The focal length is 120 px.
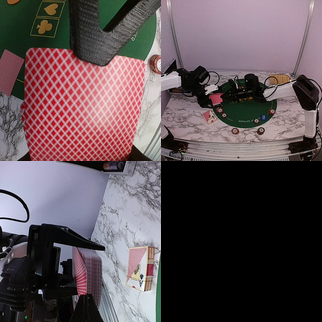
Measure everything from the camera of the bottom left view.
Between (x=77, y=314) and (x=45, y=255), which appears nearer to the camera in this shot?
(x=77, y=314)

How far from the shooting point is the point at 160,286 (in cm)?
16.6

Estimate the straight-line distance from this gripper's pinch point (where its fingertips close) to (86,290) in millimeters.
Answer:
13

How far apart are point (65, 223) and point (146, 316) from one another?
53.8cm

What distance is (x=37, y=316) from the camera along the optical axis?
8.924 ft

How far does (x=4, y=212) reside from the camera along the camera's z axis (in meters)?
0.500

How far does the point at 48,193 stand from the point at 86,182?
189 millimetres

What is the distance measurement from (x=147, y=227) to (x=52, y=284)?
0.735 feet

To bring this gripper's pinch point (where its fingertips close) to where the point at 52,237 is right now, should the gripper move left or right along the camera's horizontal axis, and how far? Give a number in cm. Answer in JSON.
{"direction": "left", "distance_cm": 3.9}

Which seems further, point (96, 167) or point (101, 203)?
point (101, 203)

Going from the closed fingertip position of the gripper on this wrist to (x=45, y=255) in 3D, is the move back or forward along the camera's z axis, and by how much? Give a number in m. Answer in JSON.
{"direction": "forward", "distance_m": 0.054}

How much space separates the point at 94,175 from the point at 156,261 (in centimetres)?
47.1

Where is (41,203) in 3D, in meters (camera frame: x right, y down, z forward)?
(-0.193, -0.183, 0.521)

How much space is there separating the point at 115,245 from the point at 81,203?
300 millimetres

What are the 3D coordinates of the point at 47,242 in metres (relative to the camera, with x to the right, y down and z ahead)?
(-0.042, 0.001, 0.145)

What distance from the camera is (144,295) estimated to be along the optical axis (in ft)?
0.663

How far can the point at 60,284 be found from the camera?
0.565 ft

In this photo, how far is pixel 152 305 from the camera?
175mm

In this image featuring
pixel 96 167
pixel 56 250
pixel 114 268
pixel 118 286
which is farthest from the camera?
pixel 96 167

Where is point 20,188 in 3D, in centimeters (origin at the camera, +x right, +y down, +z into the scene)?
(-28.7, -25.1, 46.1)

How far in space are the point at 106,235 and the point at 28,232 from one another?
0.413m

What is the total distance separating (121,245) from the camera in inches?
12.71

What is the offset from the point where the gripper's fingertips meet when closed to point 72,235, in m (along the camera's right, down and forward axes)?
(-0.014, -0.059, 0.049)

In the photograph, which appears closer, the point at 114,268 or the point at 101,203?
the point at 114,268

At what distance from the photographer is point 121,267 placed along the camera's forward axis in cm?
30.8

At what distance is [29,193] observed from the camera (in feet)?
1.588

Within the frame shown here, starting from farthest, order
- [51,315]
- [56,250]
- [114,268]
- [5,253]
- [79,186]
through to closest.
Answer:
[51,315] → [79,186] → [114,268] → [56,250] → [5,253]
